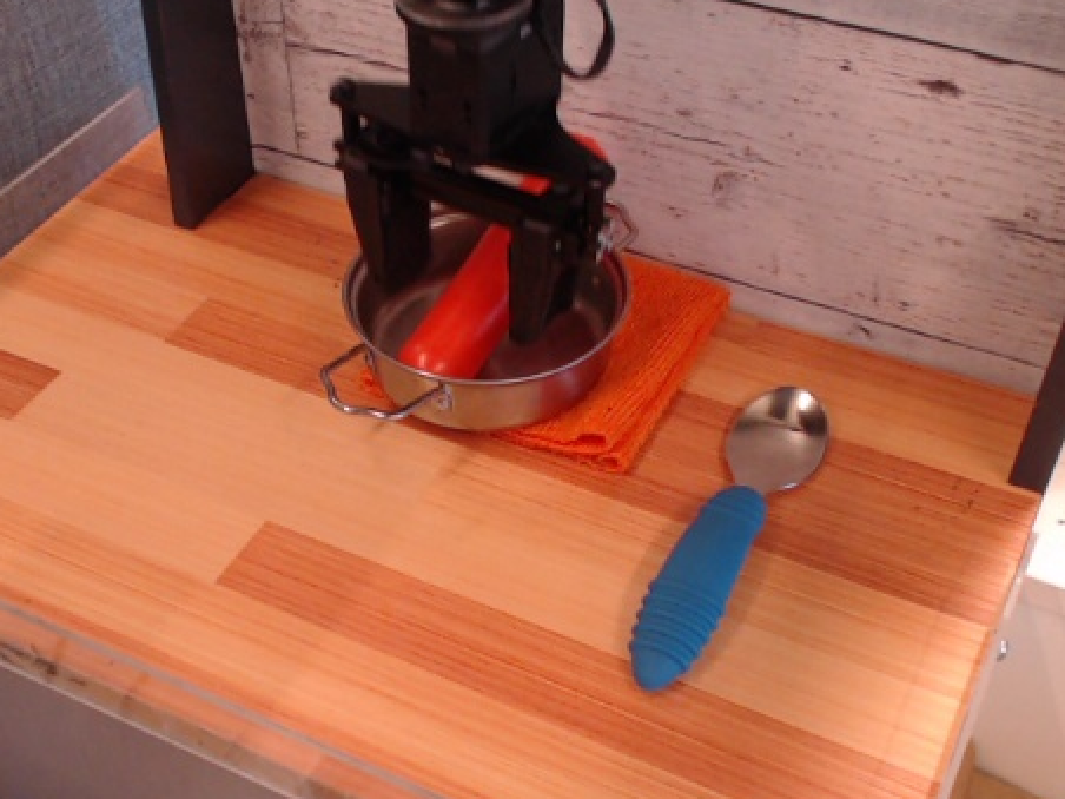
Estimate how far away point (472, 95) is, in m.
0.419
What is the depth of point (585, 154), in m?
0.430
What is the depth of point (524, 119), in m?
0.443
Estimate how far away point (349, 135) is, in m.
0.470
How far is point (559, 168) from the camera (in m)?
0.425
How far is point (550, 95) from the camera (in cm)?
45.1
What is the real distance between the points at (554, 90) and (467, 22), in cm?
6.2
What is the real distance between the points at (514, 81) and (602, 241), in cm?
5.4
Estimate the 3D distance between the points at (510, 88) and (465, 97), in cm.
1.6
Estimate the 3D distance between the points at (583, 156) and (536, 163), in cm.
1.5
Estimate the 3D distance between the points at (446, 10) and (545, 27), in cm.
4.3
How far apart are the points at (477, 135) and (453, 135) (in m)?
0.009
